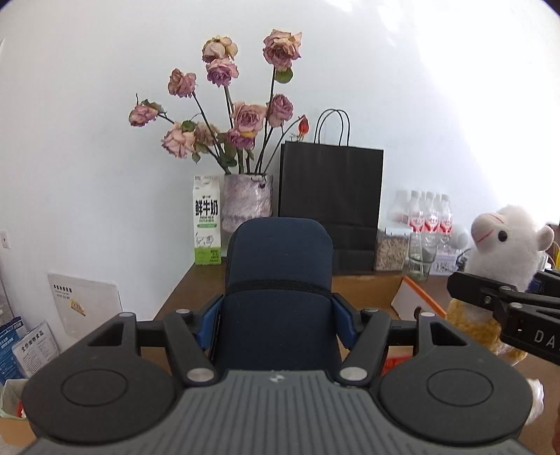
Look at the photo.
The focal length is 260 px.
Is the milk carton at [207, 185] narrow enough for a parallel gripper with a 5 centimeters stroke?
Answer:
no
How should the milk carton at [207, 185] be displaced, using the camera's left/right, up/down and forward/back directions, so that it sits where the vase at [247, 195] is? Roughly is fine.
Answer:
right: 11 centimeters, then down: 3 centimeters, then back: 3 centimeters
